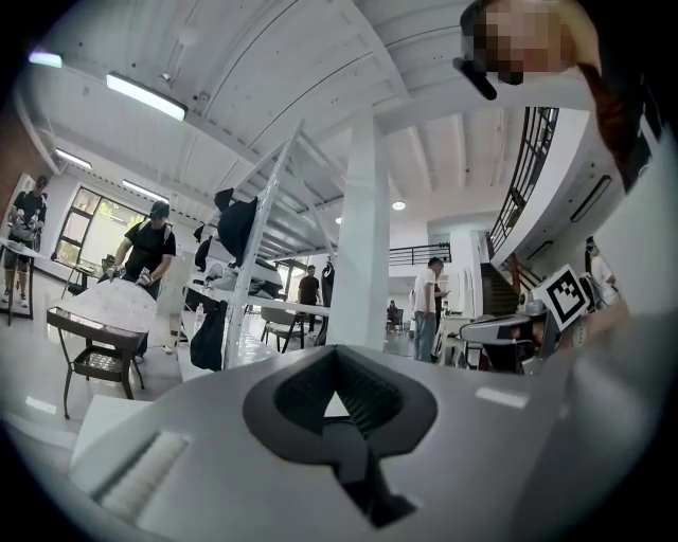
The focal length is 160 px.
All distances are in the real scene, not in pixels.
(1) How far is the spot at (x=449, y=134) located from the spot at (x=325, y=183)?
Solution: about 14.4 ft
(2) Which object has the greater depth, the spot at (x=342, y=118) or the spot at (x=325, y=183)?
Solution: the spot at (x=342, y=118)
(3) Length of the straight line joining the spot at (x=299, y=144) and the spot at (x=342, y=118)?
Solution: about 3.7 ft
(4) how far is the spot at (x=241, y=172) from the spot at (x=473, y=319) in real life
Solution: about 13.6 ft
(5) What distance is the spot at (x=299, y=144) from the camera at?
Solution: about 2.5 ft
